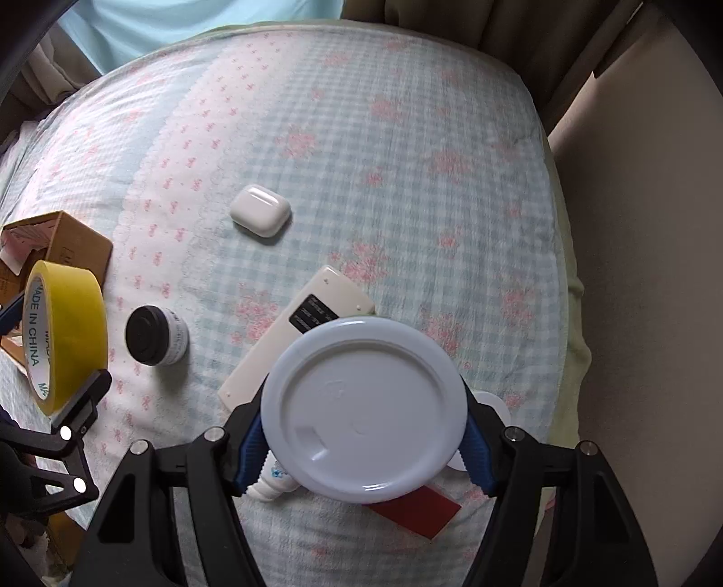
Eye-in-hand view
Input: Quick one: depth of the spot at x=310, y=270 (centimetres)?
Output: 24.7 centimetres
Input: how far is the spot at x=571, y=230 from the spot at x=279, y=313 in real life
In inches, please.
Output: 23.0 inches
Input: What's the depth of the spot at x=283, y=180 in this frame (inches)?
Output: 10.3 inches
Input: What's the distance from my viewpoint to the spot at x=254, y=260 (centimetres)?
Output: 24.6 centimetres
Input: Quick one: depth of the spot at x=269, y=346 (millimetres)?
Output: 227 millimetres
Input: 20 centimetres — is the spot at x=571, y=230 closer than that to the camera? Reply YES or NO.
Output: NO
